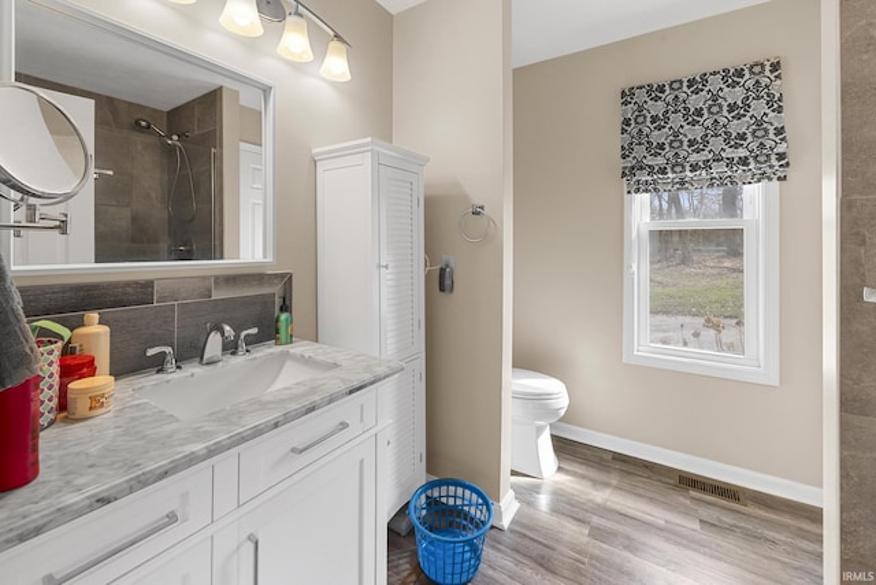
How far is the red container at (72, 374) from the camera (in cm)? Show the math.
Endpoints: (66, 354), (64, 411)
Real size ≈ 12.8 cm
Size in the image = √((66 − 64)² + (411 − 354)²) = 57 px
Focal length ≈ 380 px
Depth = focal length × real size / size in the image = 380 × 12.8 / 57 = 85.3 cm
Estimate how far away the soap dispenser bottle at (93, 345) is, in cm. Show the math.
Endpoints: (97, 311), (96, 375)
Real size ≈ 16.2 cm
Size in the image = √((97 − 96)² + (375 − 311)²) = 64 px
Depth = focal length × real size / size in the image = 380 × 16.2 / 64 = 96.2 cm
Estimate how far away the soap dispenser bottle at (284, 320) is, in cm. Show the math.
Endpoints: (283, 296), (284, 344)
Real size ≈ 19.0 cm
Size in the image = √((284 − 283)² + (344 − 296)²) = 48 px
Depth = focal length × real size / size in the image = 380 × 19.0 / 48 = 150.4 cm
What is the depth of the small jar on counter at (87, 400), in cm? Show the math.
Endpoints: (66, 397), (113, 397)
Real size ≈ 9.9 cm
Size in the image = 113 − 66 = 47 px
Depth = focal length × real size / size in the image = 380 × 9.9 / 47 = 80.0 cm
